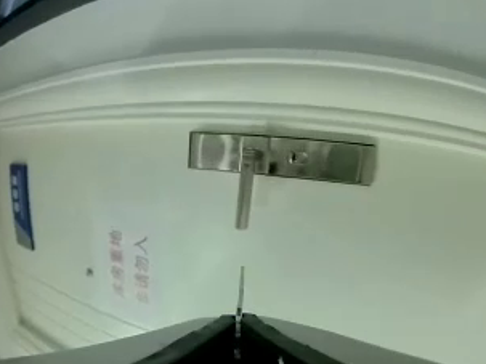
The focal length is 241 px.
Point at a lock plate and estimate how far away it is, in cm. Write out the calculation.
Location: (283, 159)
Opposite edges: (187, 151), (376, 163)
Apparent span = sqrt((376 - 187)^2 + (163 - 151)^2) = 189 px
True span: about 33.2 cm
Depth = focal length * true span / apparent span = 241 * 33.2 / 189 = 42.3 cm
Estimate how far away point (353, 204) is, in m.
0.38
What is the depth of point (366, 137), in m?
0.35
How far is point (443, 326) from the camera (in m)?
0.34
